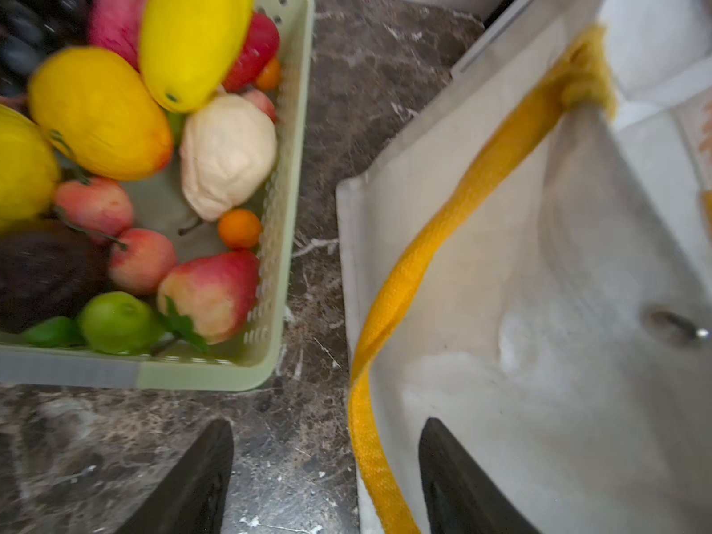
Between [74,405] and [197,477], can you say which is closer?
[197,477]

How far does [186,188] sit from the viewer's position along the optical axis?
20.2 centimetres

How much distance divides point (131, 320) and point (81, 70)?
135mm

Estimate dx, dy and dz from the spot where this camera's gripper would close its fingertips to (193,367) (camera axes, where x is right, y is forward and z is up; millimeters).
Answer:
(-68, 43, 5)

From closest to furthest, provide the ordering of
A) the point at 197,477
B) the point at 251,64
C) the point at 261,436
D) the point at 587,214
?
the point at 197,477, the point at 587,214, the point at 261,436, the point at 251,64

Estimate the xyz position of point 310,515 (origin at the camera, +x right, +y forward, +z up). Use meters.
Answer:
(-0.035, 0.222, -0.175)

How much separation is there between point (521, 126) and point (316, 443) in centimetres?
23.6

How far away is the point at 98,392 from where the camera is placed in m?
0.18

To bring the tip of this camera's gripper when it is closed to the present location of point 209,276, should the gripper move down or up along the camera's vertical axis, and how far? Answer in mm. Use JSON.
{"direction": "up", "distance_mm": 45}

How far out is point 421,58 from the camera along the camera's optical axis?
0.45 meters

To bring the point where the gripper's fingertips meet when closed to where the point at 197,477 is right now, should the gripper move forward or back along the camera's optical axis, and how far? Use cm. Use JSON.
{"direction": "back", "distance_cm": 2.7}

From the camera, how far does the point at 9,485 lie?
0.482 ft

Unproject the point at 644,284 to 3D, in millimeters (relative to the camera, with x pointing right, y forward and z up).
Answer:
(78, 91, -4)

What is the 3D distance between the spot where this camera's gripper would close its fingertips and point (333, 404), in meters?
0.17

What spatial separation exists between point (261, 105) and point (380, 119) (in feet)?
0.56

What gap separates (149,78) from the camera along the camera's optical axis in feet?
0.56

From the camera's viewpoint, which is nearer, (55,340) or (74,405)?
(55,340)

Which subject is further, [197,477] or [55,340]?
[55,340]

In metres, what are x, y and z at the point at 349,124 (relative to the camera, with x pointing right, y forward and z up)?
(-0.010, 0.344, 0.153)

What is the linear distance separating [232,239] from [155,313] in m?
0.07

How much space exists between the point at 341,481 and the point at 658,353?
0.22 m

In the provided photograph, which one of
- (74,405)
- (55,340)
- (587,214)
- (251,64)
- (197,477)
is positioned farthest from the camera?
(251,64)

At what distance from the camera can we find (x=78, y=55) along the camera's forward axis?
0.15m

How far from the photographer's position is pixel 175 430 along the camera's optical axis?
19.2cm

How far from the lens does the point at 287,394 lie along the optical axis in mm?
235

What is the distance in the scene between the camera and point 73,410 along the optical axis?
0.551 ft

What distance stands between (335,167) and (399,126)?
0.399ft
